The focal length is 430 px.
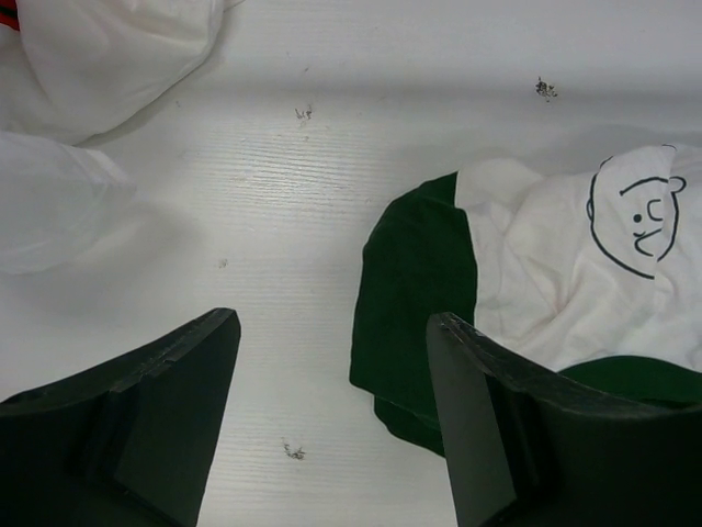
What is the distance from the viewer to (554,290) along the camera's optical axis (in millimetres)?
280

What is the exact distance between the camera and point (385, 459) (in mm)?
340

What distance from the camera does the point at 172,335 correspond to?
113mm

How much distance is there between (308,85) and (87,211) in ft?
0.64

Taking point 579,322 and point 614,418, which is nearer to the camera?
point 614,418

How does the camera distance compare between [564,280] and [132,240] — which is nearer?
[564,280]

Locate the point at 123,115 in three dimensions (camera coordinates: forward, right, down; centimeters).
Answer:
(33.1, -17.4, -12.0)

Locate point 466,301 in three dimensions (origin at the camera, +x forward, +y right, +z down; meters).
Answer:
(0.272, 0.076, 0.020)

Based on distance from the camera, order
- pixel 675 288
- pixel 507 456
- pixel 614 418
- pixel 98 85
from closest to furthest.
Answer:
pixel 614 418 < pixel 507 456 < pixel 675 288 < pixel 98 85

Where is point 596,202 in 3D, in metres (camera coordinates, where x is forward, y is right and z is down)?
(0.264, 0.155, -0.042)

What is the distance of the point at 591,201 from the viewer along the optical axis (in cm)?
26.4

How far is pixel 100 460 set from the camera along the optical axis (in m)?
0.07

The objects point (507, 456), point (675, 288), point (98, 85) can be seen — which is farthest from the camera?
point (98, 85)

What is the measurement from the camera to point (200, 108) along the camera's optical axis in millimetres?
347

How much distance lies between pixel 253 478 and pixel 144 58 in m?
0.34

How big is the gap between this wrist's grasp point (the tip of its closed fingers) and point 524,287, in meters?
0.17

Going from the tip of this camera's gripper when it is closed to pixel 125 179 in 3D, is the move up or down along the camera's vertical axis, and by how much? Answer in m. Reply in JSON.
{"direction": "up", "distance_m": 0.072}

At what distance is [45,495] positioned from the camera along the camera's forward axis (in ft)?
0.20

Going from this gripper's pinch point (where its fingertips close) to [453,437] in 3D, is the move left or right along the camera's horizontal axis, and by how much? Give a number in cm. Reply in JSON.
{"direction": "right", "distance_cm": 3.5}

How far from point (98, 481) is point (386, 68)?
1.149ft

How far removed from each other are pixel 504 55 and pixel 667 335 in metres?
0.24

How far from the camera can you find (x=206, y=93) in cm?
34.7

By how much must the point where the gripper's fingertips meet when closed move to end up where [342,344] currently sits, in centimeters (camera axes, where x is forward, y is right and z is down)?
(19.3, 0.2, 4.2)

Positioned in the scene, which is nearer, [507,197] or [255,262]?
[507,197]

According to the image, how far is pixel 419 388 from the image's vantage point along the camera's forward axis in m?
0.28

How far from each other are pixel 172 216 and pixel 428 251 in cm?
20.8

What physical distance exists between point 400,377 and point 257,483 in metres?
0.16
